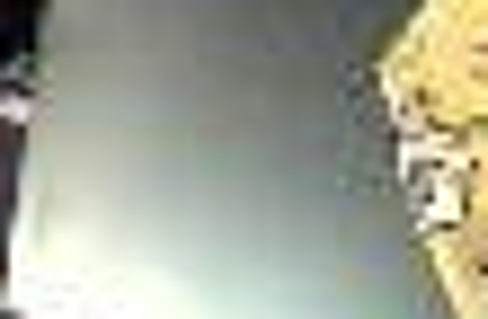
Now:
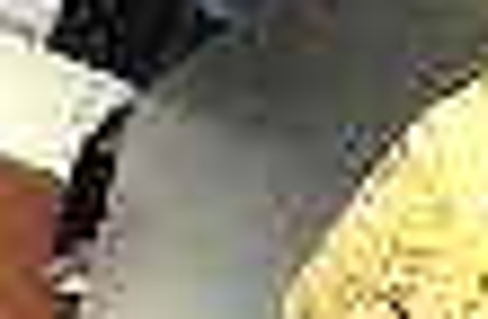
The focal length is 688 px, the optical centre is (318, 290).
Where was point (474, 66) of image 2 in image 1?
out of view
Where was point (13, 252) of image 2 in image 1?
out of view
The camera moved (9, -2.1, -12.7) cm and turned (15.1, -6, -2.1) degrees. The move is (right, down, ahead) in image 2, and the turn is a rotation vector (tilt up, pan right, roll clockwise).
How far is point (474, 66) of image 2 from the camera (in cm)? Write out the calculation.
In image 1: out of view, so can't triangulate
Depth by eye ≈ 48.1 cm
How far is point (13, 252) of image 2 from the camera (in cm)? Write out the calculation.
In image 1: out of view, so can't triangulate
Depth by eye ≈ 390.2 cm
